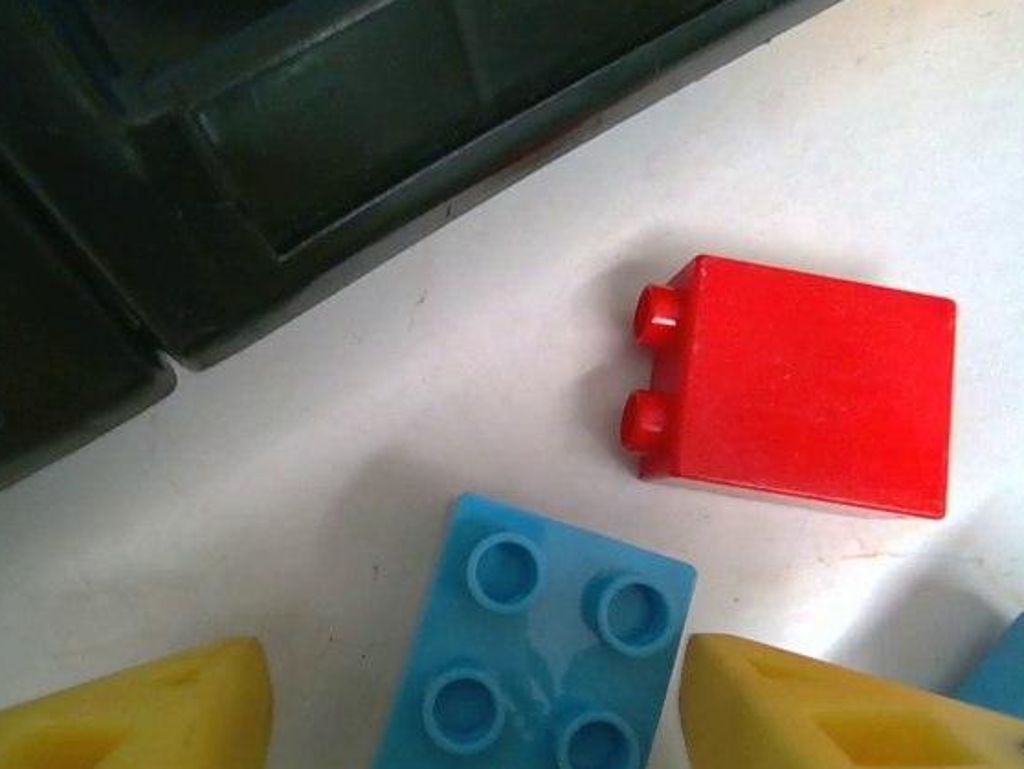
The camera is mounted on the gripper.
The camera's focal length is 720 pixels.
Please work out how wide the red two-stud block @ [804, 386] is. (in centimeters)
~4.0 cm.
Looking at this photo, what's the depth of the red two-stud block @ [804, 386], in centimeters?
~9.8 cm.
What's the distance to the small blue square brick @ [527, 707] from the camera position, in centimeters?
~8.5 cm.
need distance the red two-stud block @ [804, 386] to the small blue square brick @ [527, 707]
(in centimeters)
~5.6 cm.
